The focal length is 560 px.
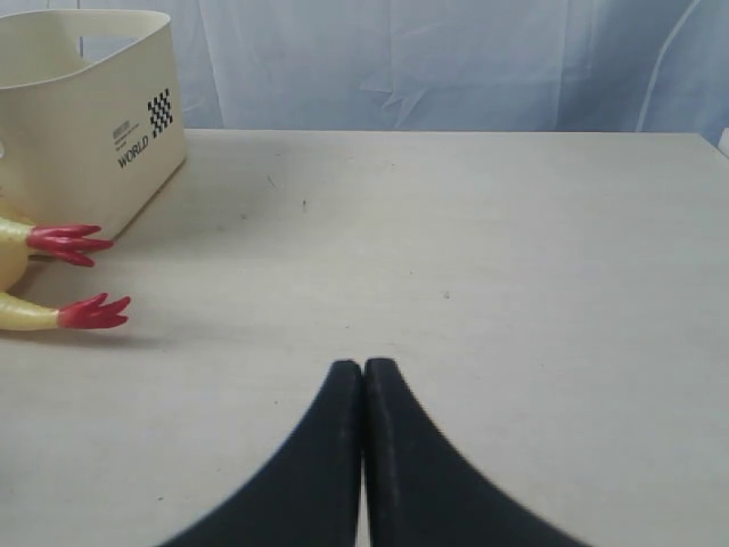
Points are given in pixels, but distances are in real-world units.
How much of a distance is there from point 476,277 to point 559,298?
61 millimetres

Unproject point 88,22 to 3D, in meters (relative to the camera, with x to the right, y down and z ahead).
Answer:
(-0.281, -0.233, 0.582)

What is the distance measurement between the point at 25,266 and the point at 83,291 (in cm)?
4.2

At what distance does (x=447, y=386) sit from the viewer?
1.114 feet

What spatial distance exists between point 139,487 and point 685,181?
1.731ft

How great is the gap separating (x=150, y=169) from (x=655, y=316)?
1.433 ft

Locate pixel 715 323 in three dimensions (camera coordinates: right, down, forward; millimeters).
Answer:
(238, 50, 382)

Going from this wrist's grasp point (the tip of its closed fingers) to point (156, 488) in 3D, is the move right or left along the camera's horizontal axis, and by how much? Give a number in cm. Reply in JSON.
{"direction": "left", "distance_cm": 10.7}

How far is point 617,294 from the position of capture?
40.9 cm

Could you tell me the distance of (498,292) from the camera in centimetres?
41.2

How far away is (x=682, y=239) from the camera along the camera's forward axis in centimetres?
46.4

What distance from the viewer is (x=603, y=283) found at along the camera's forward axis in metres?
0.420

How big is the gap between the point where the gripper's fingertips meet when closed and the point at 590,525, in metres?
0.209

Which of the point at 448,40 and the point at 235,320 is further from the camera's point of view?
the point at 448,40

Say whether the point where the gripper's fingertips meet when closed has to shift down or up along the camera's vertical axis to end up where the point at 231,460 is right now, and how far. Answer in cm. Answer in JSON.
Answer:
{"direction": "down", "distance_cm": 7.9}

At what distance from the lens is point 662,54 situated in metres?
0.664

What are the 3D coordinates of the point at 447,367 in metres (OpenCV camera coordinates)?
(0.053, 0.074, 0.352)

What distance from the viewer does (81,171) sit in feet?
1.389

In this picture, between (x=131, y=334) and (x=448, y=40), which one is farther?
(x=448, y=40)

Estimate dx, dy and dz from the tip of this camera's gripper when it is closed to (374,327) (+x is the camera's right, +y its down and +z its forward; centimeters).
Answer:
(0.6, 2.0, 26.4)

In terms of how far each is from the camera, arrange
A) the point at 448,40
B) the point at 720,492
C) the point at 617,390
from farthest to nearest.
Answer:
the point at 448,40
the point at 617,390
the point at 720,492

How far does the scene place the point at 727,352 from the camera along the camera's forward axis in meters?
0.359

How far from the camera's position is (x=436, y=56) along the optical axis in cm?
71.9

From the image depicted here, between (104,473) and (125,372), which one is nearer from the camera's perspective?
(104,473)

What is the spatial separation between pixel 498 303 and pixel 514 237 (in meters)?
0.090

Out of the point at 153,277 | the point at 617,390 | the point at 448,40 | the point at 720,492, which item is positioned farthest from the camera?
the point at 448,40

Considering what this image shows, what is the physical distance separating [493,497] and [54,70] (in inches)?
25.88
